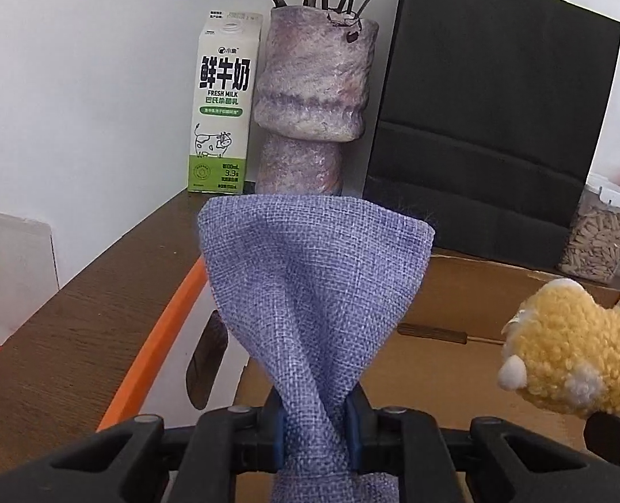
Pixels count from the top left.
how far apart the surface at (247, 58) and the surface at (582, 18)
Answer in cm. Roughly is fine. 39
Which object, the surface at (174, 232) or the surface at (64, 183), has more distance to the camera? surface at (64, 183)
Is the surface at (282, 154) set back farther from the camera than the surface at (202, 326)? yes
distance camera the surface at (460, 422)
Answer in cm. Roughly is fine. 25
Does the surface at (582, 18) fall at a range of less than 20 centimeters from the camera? no
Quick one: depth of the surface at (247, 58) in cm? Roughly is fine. 47
